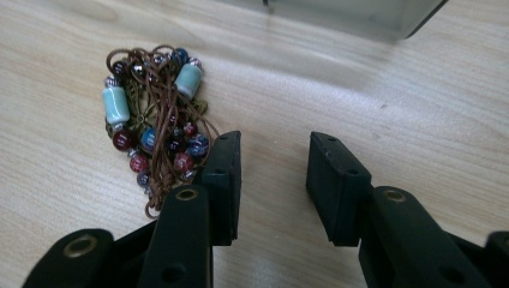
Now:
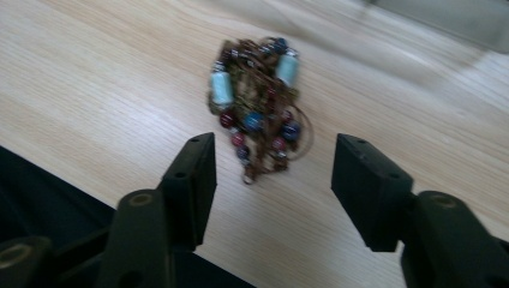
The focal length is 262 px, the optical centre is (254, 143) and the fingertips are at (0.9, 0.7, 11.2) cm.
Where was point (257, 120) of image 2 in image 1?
[156, 136]
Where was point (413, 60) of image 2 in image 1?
[325, 59]
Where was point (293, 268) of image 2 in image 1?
out of view
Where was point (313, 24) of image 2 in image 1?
[216, 34]
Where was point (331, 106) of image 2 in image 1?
[245, 115]
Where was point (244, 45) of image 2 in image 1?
[136, 54]
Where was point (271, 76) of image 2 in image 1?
[167, 83]
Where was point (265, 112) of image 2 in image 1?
[166, 125]
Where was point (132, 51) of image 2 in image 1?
[23, 80]
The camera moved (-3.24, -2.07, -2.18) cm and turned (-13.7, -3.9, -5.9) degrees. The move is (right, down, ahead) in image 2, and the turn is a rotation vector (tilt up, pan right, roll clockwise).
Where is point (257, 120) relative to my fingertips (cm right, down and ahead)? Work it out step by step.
In image 1: (156, 136)
Lens distortion: small
With the camera's turn undone = (156, 136) rotated by (13.7, 3.9, 5.9) degrees = (177, 63)
Disparity in x = 177 - 257 = -80 px
Pixels from centre = 177 - 254 = -77 px
Depth = (focal length · move right - pixels from centre · move ahead) / disparity = (262 · (-3.24) - (-77) · (-2.18)) / (-80) = (-848.88 - 167.86) / (-80) = -1016.74 / (-80) = 12.7 cm
Right of the camera = (x - centre x) · depth / focal length = (257 - 254) · 12.7 / 262 = 0.1 cm
Down from the camera = (y - centre y) · depth / focal length = (120 - 143) · 12.7 / 262 = -1.1 cm
From the fingertips = (right, down, depth) - fingertips = (0.1, -1.1, 12.7) - (0.9, 0.7, 11.2) = (-0.8, -1.8, 1.5) cm
Is that point where the fingertips would close? no
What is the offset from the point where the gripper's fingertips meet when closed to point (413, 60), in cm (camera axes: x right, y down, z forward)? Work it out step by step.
In image 1: (325, 59)
Lens distortion: small
With the camera's turn undone = (325, 59) rotated by (13.7, 3.9, 5.9) degrees = (367, -10)
Disparity in y = -10 - 60 = -70 px
Pixels from centre = -10 - 143 = -153 px
Depth = (focal length · move down - pixels from centre · move ahead) / disparity = (262 · (-2.07) - (-153) · (-2.18)) / (-70) = (-542.34 - 333.54) / (-70) = -875.88 / (-70) = 12.5 cm
Right of the camera = (x - centre x) · depth / focal length = (413 - 254) · 12.5 / 262 = 7.6 cm
Down from the camera = (y - centre y) · depth / focal length = (60 - 143) · 12.5 / 262 = -4.0 cm
From the fingertips = (right, down, depth) - fingertips = (7.6, -4.0, 12.5) - (0.9, 0.7, 11.2) = (6.7, -4.7, 1.3) cm
Is that point where the fingertips would close? no
